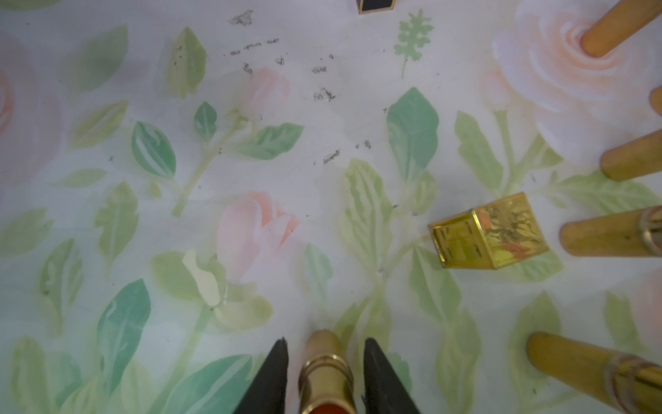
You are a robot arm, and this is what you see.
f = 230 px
Q: Find the real distance, not the image one, between point (184, 25) and point (284, 128). No need to be exact.
A: 89 mm or so.
Q: In the actual world, point (190, 254) is how far from point (524, 263)? No need to be exact.
A: It comes to 174 mm.
Q: Could you estimate how much farther point (184, 25) is from the camera than point (293, 397)? No need to be exact.
A: About 32 mm further away.
Q: Quick one: depth of point (524, 263)? No need to be exact.
A: Approximately 121 mm.
